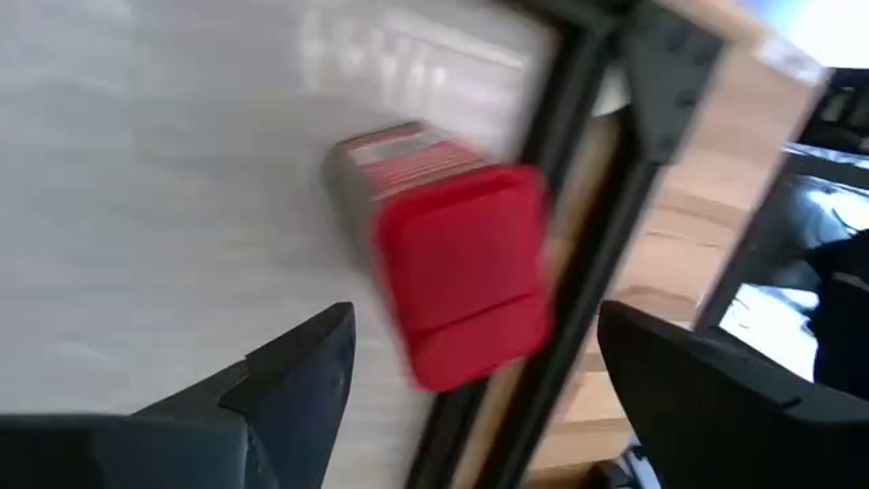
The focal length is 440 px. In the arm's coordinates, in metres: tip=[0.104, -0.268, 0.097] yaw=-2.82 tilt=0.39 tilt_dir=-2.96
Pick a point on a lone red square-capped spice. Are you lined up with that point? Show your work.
Lone red square-capped spice: at (455, 272)
Where the gripper would land: (457, 294)
Error right in the picture ≈ 0.000 m
Error up in the picture ≈ 0.007 m
Picture right, in the arm's axes = (cos(yaw), sin(yaw)) = (cos(-2.82), sin(-2.82)) = (-0.949, -0.316)
Picture up, in the arm's axes = (-sin(yaw), cos(yaw)) = (0.316, -0.949)
Move = error right × picture right + error up × picture up = 0.000 × (-0.949, -0.316) + 0.007 × (0.316, -0.949) = (0.002, -0.007) m
Target = tip + move = (0.104, -0.268) + (0.002, -0.007) = (0.106, -0.275) m
Distance to move = √(0.002² + (-0.007)²) = 0.007 m
Lined up (within 0.02 m)? 0.007 < 0.02, so yes
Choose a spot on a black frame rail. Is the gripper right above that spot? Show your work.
Black frame rail: at (570, 272)
Where the gripper would land: (457, 294)
Error right in the picture ≈ 0.112 m
Error up in the picture ≈ -0.054 m, after correcting for the viewing angle (in raw pixels, the point is above the landing spot)
Picture right, in the arm's axes = (cos(yaw), sin(yaw)) = (cos(-2.82), sin(-2.82)) = (-0.949, -0.316)
Picture up, in the arm's axes = (-sin(yaw), cos(yaw)) = (0.316, -0.949)
Move = error right × picture right + error up × picture up = 0.112 × (-0.949, -0.316) + (-0.054) × (0.316, -0.949) = (-0.123, 0.016) m
Target = tip + move = (0.104, -0.268) + (-0.123, 0.016) = (-0.019, -0.252) m
Distance to move = √((-0.123)² + 0.016²) = 0.124 m
Lined up (within 0.02 m)? 0.124 ≥ 0.02, so no
